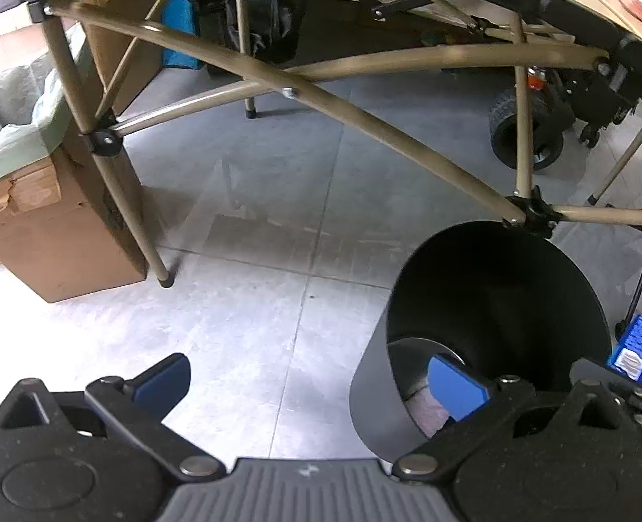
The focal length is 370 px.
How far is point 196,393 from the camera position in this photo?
0.48m

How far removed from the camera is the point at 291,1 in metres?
0.56

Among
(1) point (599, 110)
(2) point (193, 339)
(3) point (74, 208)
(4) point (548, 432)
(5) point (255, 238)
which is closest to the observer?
(4) point (548, 432)

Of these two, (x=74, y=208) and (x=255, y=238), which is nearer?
(x=74, y=208)

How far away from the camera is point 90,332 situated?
50.7 centimetres

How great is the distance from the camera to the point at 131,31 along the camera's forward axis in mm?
186

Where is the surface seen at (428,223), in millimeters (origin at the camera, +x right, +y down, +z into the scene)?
(192, -67, 644)

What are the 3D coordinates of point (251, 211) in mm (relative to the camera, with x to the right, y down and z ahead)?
(-121, -86, 637)

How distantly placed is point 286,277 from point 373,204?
21.0cm

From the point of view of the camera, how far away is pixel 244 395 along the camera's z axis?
1.581 ft

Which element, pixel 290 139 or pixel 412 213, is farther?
pixel 290 139

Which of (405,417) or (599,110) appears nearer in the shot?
(405,417)

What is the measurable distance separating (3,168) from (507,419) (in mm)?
441

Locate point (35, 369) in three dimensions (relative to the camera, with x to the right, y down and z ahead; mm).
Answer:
(-468, 178, 462)

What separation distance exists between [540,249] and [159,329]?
510 mm

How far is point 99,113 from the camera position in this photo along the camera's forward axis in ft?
0.98

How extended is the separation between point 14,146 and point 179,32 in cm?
22.6

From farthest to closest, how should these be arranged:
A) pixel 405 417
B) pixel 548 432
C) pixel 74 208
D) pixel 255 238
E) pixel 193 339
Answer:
pixel 255 238, pixel 193 339, pixel 74 208, pixel 405 417, pixel 548 432

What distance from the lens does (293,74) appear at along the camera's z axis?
8.54 inches

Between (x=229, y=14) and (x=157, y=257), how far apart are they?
495 millimetres

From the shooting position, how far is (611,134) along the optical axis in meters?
0.88

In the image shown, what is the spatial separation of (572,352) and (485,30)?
1.691ft

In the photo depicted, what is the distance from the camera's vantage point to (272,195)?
65.9 cm
